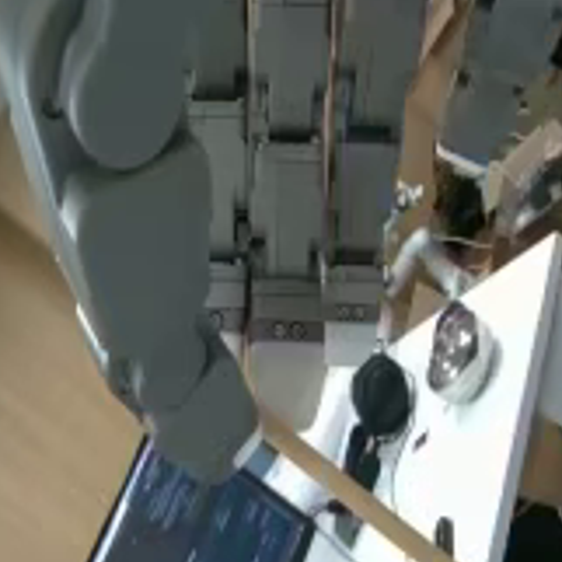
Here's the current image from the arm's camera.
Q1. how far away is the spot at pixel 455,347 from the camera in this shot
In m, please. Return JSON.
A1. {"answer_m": 0.729}

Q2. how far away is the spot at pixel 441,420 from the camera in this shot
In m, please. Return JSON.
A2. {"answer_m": 0.772}

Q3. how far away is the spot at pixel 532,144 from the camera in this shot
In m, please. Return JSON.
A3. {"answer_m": 2.129}

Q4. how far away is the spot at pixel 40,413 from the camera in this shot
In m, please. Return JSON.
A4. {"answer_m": 2.371}

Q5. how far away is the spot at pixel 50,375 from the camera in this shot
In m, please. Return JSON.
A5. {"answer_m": 2.419}

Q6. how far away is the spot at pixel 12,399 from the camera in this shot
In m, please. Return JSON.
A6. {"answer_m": 2.359}

